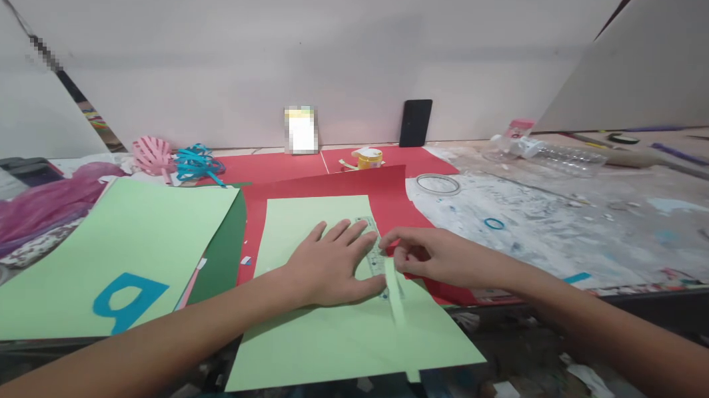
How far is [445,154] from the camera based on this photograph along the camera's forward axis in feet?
1.988

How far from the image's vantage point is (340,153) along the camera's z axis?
0.577 meters

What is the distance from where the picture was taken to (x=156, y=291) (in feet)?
0.759

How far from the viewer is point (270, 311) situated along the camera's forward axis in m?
0.198

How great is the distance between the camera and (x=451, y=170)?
0.524 metres

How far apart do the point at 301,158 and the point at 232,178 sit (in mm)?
185

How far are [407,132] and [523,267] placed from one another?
0.507 metres

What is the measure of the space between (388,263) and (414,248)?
0.065m

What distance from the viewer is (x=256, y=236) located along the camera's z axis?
12.57 inches

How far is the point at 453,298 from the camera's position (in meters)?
0.271

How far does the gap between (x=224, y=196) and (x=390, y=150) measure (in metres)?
0.464

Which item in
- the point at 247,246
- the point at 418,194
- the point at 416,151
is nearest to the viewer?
the point at 247,246

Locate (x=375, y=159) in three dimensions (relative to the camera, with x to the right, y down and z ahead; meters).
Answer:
(0.045, -0.120, 0.480)

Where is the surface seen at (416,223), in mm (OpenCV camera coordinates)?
(99, 52, 372)

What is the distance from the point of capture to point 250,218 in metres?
0.343

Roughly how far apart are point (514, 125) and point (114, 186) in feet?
2.715

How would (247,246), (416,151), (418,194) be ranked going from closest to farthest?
(247,246) → (418,194) → (416,151)

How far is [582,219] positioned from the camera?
0.412 m

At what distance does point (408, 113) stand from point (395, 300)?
57.4cm

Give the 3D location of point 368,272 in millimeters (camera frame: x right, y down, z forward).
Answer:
(16, 124, 287)

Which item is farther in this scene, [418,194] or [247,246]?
[418,194]
